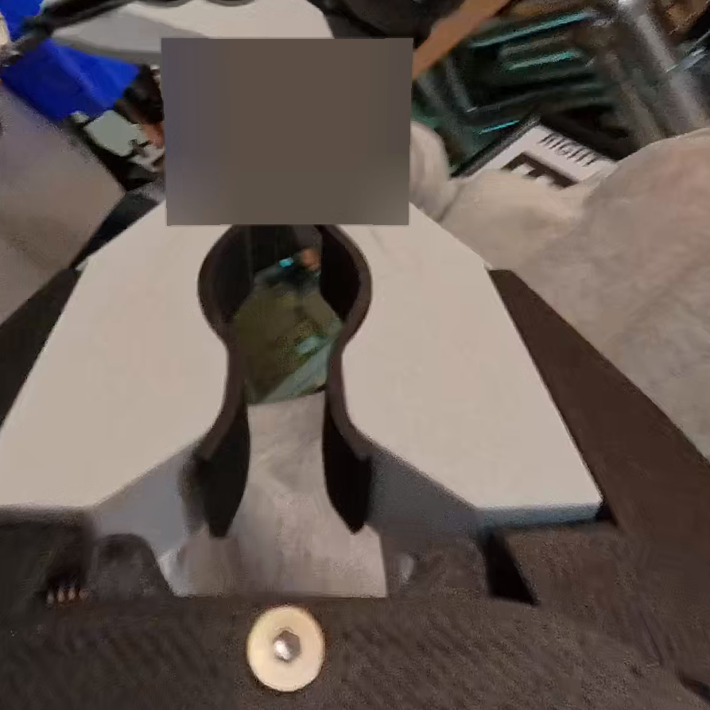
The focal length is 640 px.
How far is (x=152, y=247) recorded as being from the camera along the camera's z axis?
97 millimetres

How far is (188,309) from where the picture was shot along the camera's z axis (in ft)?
0.285

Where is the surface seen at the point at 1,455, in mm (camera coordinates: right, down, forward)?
(-38, 10, 70)

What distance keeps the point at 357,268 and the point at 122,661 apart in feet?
0.198

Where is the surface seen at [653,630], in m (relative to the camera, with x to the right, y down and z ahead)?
(0.025, 0.022, 0.064)

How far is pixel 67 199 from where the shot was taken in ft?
1.367

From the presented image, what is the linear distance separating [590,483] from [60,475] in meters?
0.055

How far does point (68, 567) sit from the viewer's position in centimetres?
6.4

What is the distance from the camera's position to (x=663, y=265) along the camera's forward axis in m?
0.290

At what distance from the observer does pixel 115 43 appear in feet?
0.617

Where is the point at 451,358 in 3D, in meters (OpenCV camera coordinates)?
(0.012, -0.001, 0.085)

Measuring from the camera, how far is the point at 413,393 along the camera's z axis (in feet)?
0.263

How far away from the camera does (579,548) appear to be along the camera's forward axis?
69 millimetres

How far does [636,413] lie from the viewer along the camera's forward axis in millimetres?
81
